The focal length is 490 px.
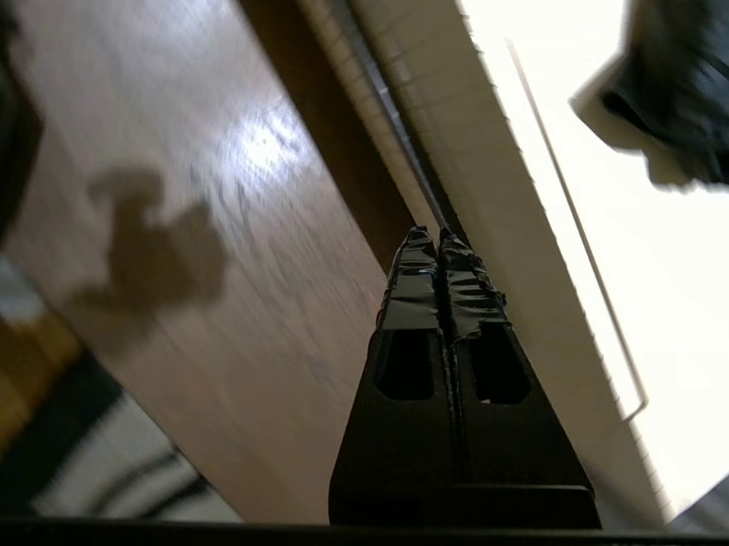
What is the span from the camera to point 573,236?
1.061 feet

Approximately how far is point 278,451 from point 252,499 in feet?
0.275

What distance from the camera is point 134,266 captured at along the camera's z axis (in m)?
0.652

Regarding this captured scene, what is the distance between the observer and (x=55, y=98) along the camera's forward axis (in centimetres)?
59.1

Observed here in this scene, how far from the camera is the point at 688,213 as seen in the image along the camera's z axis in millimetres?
348

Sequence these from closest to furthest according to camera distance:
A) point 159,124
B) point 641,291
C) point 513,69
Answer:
point 513,69, point 641,291, point 159,124

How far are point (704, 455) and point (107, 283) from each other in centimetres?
68.5

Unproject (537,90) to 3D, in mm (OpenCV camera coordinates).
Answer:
(105, -111, 294)

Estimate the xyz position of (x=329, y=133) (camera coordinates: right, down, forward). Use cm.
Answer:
(-4.8, -19.4, 68.7)

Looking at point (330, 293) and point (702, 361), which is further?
point (330, 293)

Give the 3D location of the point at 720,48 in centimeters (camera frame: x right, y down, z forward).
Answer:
(19.5, -12.3, 25.7)

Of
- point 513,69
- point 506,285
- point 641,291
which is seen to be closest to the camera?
point 513,69

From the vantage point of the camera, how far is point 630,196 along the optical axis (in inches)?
12.97

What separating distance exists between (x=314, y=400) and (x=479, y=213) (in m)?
0.466

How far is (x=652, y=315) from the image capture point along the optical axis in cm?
35.7

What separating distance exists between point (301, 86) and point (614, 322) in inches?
19.79

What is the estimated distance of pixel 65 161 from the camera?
608mm

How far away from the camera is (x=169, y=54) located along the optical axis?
61.2 centimetres

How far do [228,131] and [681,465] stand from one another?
0.621 m

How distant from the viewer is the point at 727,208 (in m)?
0.358

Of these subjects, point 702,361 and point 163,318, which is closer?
point 702,361

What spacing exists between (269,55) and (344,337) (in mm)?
407

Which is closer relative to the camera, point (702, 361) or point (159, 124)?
point (702, 361)
